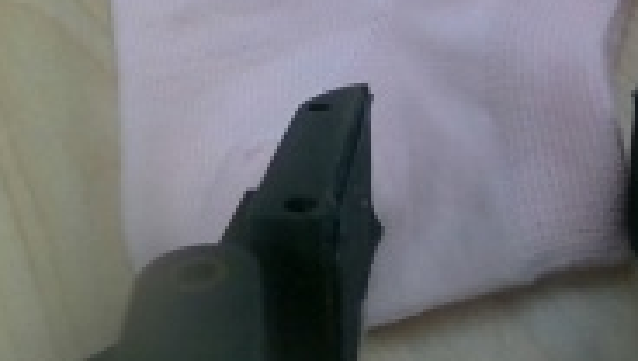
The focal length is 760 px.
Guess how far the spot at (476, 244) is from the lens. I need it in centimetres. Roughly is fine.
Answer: ~11 centimetres
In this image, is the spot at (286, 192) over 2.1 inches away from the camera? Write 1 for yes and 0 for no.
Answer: 1
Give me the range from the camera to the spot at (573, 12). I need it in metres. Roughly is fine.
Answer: ~0.11 metres
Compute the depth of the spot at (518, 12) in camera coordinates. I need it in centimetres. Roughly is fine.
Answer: ~11 centimetres
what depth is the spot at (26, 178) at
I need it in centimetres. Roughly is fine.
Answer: ~13 centimetres
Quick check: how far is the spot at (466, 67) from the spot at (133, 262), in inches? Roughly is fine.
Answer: ~2 inches
